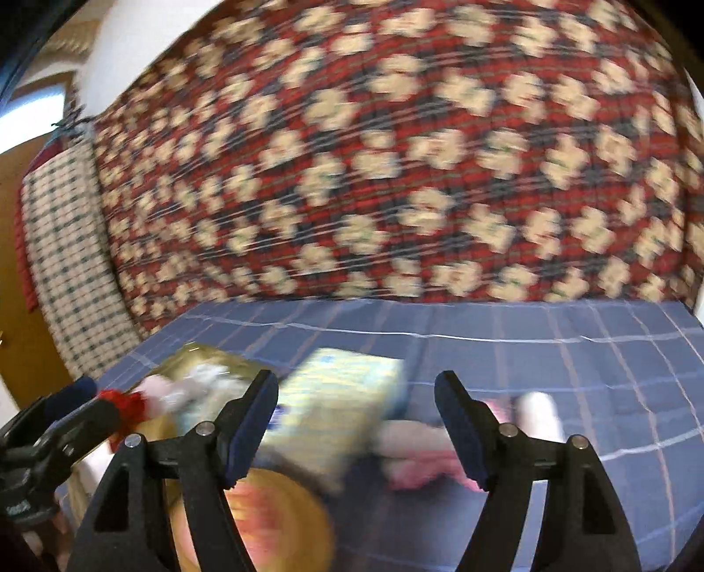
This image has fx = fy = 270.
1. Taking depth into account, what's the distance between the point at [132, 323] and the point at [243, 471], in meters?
About 1.123 m.
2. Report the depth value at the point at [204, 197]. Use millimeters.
About 475 mm.
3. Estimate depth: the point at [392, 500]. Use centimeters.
About 16.7 cm.
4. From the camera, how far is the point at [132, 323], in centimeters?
About 80.2 cm.
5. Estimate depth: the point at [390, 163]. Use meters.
About 0.350 m.
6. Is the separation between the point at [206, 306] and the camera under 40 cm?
Nope.
